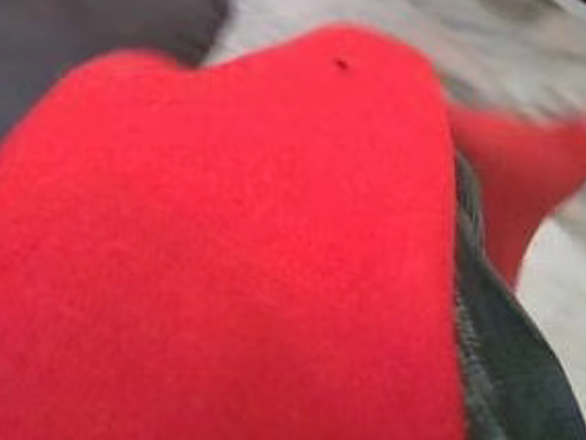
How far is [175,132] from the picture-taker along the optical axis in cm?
7.2

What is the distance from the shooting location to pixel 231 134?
0.072 m

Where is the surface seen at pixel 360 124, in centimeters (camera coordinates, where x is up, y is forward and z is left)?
(0.9, 7.6, -0.6)

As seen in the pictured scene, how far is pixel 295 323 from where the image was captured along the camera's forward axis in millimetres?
62

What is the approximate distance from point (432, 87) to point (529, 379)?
3.5 centimetres

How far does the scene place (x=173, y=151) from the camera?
0.070 meters

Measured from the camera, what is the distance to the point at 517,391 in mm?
64

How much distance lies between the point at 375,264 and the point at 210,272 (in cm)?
1.3

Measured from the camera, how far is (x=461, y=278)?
0.230ft

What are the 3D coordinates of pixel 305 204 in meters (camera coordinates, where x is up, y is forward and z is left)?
(0.001, 0.067, -0.001)

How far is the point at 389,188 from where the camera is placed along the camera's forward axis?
7.1 centimetres

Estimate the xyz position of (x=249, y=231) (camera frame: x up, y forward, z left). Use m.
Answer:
(-0.001, 0.065, 0.003)

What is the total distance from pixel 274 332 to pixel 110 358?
12 mm

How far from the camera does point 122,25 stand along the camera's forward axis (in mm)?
577

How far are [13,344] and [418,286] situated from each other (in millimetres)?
30

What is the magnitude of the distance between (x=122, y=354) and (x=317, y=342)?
14 millimetres

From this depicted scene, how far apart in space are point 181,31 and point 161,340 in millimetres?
573

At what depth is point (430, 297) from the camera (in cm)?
6.6
